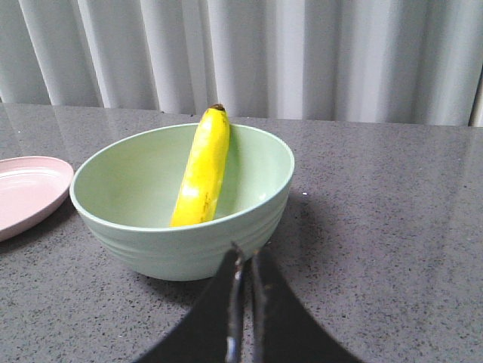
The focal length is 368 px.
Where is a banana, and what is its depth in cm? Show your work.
Pixel: (202, 170)
Edge pixels: (187, 162), (224, 173)
Apparent span = √((224 − 187)² + (173 − 162)²) = 39 px
Physical span ≈ 3.9 cm
Depth = focal length × physical span / apparent span = 368 × 3.9 / 39 = 36.8 cm
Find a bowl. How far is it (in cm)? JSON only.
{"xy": [151, 249], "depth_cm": 26.3}
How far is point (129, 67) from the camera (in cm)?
75.1
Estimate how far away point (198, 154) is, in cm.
37.5
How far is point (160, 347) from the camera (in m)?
0.068
